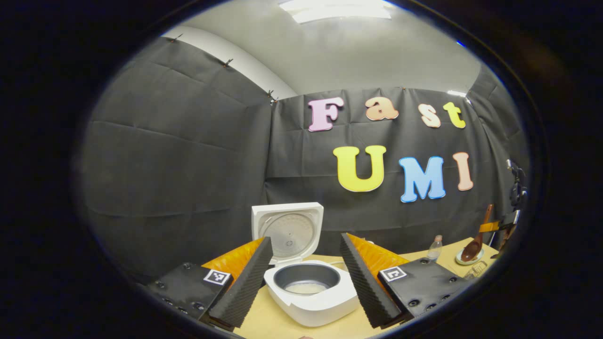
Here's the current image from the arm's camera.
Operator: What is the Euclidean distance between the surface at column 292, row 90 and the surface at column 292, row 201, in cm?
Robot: 311.2
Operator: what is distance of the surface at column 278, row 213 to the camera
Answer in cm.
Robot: 46.5
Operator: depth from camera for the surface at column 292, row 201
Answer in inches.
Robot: 42.4
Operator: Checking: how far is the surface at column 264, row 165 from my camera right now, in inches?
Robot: 47.7
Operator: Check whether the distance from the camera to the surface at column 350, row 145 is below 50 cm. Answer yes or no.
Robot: No.
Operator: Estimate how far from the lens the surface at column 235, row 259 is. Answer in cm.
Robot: 9.2
